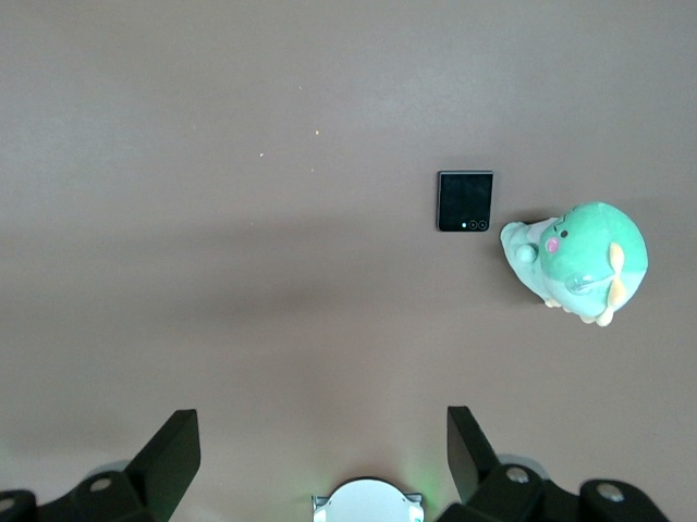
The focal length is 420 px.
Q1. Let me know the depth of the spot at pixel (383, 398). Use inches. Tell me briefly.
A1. Roughly 26.4 in from the viewpoint.

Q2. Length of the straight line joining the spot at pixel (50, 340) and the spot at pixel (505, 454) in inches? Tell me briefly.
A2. Looks like 29.9 in.

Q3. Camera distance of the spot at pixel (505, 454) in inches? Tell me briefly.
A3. About 27.0 in.

